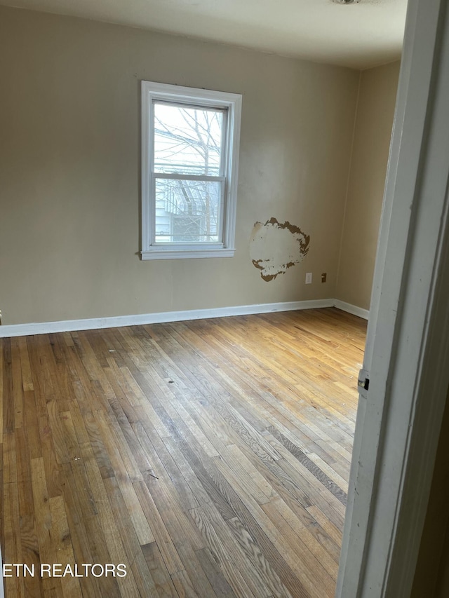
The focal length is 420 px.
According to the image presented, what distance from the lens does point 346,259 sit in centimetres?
491

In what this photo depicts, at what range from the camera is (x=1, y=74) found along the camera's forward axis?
325 cm

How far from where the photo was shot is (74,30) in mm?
3379

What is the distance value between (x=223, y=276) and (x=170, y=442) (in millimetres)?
2428

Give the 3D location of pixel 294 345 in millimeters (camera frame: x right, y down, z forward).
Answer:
(622, 413, 3775)

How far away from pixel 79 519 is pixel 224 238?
3.12 metres

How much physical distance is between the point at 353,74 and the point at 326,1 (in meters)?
1.82

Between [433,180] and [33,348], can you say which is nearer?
[433,180]

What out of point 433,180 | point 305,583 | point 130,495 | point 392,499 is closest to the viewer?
point 433,180

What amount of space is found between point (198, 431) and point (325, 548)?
94cm

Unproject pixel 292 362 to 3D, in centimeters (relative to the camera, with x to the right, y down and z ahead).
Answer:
(55, 51, 340)

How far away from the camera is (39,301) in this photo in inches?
146

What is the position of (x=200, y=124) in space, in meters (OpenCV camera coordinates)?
(-0.23, -1.66, 4.02)

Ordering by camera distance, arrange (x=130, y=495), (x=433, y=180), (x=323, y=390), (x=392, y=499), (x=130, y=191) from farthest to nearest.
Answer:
(x=130, y=191), (x=323, y=390), (x=130, y=495), (x=392, y=499), (x=433, y=180)

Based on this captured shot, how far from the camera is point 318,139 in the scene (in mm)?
4547

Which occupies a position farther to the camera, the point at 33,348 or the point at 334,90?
the point at 334,90

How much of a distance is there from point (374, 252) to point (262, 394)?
8.12 feet

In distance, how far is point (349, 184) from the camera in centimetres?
480

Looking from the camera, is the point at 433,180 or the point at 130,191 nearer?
the point at 433,180

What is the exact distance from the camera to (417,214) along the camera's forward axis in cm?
72

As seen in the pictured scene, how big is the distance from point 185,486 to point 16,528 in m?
0.68

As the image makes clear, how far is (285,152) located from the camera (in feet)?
14.4

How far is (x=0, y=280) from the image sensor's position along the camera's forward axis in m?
3.54
